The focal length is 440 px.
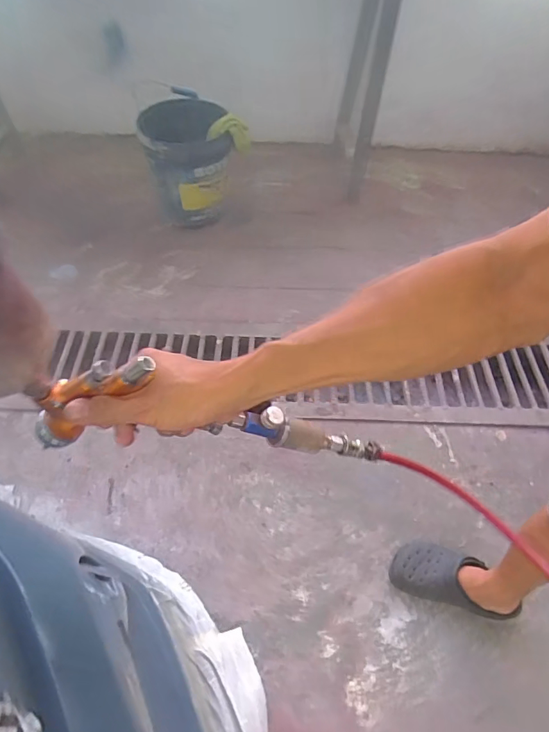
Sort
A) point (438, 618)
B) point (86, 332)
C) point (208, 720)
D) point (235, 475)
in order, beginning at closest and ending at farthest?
1. point (208, 720)
2. point (438, 618)
3. point (235, 475)
4. point (86, 332)

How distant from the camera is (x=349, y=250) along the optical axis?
156.2cm

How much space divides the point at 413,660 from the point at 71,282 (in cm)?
142.7

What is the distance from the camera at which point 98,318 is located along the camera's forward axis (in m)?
1.39

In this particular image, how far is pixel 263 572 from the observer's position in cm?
98.3

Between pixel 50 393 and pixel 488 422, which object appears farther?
pixel 488 422

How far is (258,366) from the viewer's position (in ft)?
1.19

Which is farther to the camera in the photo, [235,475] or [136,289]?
[136,289]

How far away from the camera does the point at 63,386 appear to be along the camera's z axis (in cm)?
38.9

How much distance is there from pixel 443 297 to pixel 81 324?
4.202 ft

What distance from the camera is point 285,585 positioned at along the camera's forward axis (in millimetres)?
972

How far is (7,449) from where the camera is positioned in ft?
3.63

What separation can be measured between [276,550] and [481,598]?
0.44m

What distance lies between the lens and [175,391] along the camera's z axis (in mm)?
366

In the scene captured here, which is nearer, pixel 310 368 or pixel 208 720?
pixel 310 368

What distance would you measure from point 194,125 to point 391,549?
138.2cm

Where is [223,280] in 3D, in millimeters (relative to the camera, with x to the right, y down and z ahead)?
(-170, -286, 1480)

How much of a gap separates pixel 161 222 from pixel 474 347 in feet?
4.84

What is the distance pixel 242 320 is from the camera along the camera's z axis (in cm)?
135.4

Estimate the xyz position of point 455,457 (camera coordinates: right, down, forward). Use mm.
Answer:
(471, 239, 1153)

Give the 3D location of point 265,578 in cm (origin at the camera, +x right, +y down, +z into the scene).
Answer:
(-2.0, 46.8, 97.6)

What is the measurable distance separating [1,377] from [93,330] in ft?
3.73

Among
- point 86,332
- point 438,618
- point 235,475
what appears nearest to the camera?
point 438,618
